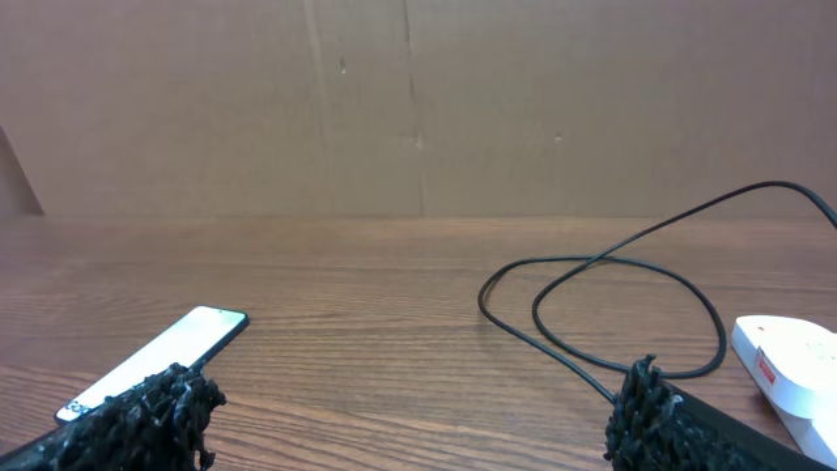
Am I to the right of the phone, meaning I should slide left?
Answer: Yes.
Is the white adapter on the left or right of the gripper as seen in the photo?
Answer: Right.
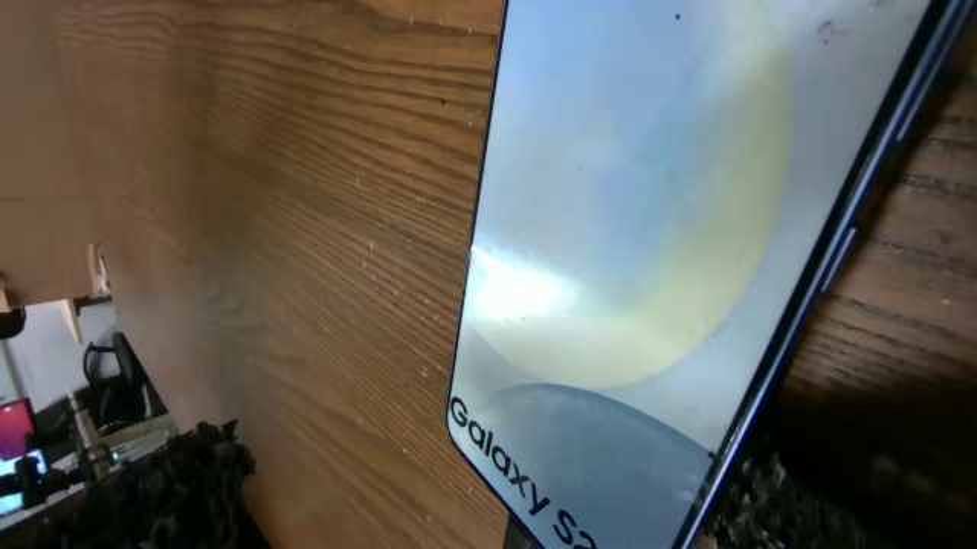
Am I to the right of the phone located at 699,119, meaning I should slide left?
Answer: No.
